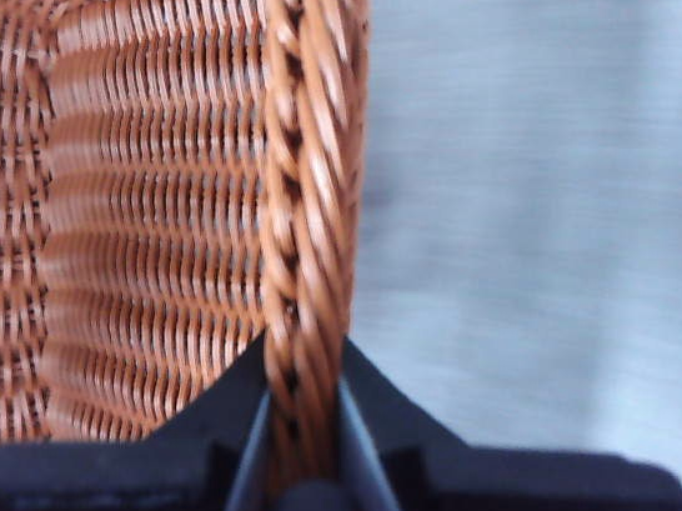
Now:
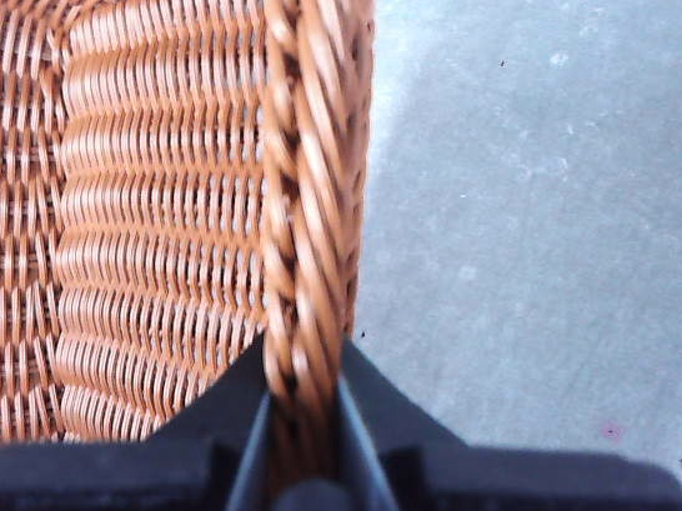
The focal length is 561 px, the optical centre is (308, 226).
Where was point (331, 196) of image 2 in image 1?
moved
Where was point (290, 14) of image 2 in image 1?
moved
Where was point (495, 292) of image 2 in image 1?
[534, 4]
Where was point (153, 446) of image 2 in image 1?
on the gripper
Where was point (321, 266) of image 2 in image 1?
moved
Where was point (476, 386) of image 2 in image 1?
[532, 166]
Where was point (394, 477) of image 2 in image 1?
on the gripper
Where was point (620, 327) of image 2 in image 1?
out of view
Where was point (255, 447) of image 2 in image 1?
on the gripper
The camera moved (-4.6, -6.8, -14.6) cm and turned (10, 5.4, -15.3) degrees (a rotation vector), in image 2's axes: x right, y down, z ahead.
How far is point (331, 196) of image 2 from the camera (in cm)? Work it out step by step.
Match in image 1: it moved, so can't triangulate
Estimated depth ≈ 9.5 cm
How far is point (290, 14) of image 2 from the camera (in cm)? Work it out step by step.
Match in image 1: it moved, so can't triangulate
Estimated depth ≈ 9.7 cm
